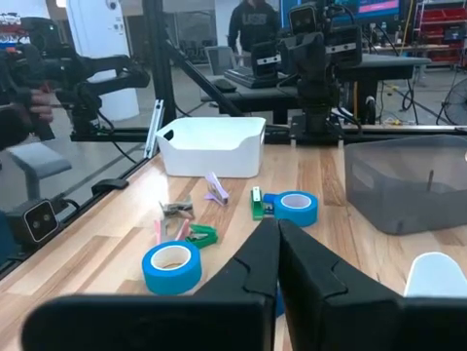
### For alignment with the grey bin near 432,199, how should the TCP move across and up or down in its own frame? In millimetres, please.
213 mm to the right, 103 mm down.

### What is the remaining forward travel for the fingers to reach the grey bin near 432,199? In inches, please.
~9.9 in.

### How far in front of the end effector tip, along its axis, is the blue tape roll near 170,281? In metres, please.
~0.164 m.

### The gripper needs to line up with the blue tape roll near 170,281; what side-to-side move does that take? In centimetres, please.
8.7 cm to the left.

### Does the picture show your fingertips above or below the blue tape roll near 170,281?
Above.

